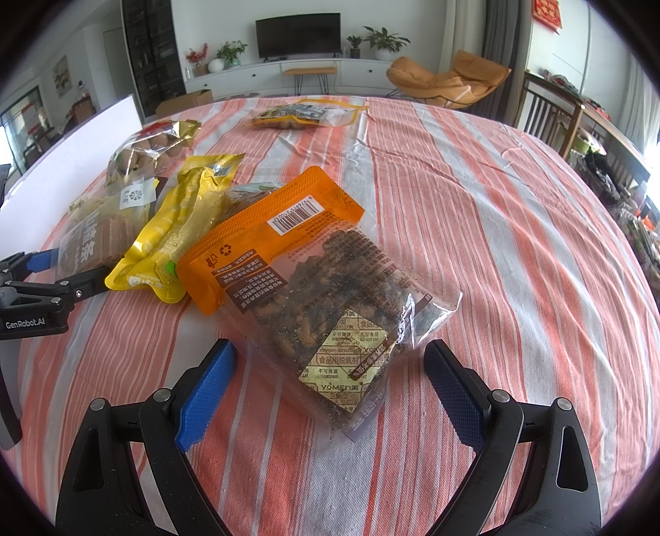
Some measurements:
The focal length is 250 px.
Q1. Which is nearer to the camera, would you say: the surface at [381, 319] or the surface at [423, 243]?
A1. surface at [381, 319]

Q2. Work out how far the surface at [255, 294] is from the surface at [271, 133]. (in millimetres)
A2. 237

Q3. Does the surface at [191, 178] fall at a range of less than 300 millimeters from the camera? Answer yes or no.
A3. yes

Q4. How far off is the surface at [428, 76] from whoever took this picture (millimetres)?
A4. 1277

Q5. Estimate the distance that separates the surface at [428, 76] and the surface at [381, 319]. (in millimetres)
A5. 1971

Q6. Is distance camera to the surface at [255, 294] smaller than 180 millimeters? Answer yes or no.
A6. yes

